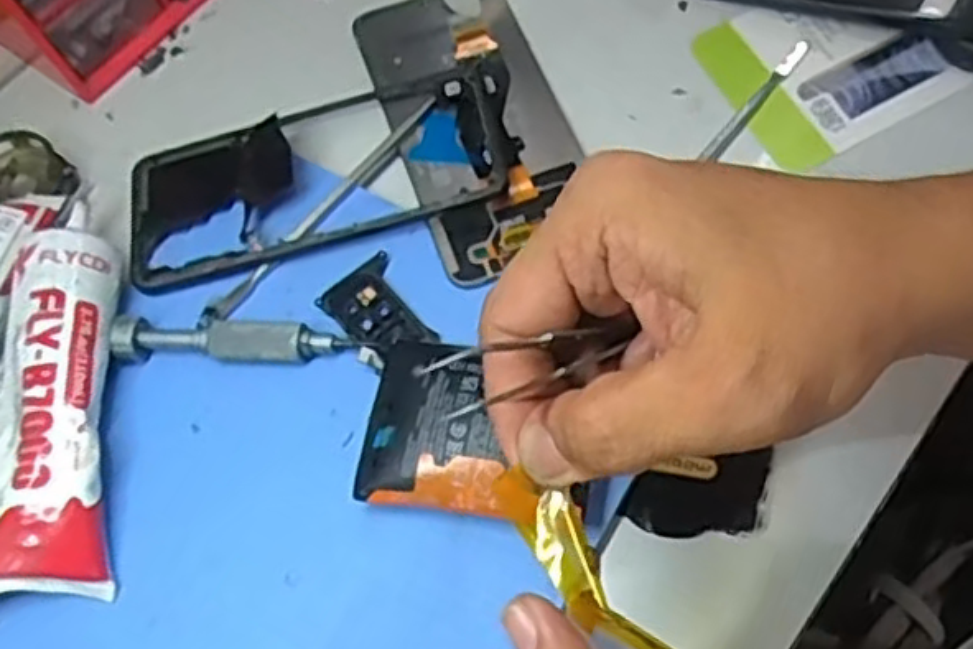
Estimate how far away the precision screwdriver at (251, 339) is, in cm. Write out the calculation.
Edge pixels: (108, 340), (364, 344)
Physical span across the line of sight ≈ 10.1 cm
Span in pixels = √((364 − 108)² + (344 − 340)²) = 256 px
Focal length ≈ 940 px
Depth = focal length × physical span ÷ span in pixels = 940 × 10.1 ÷ 256 = 37.1 cm
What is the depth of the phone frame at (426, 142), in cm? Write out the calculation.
Edge pixels: (129, 251), (521, 140)
Physical span across the line of sight ≈ 17.5 cm
Span in pixels = √((521 − 129)² + (251 − 140)²) = 407 px
Depth = focal length × physical span ÷ span in pixels = 940 × 17.5 ÷ 407 = 40.4 cm
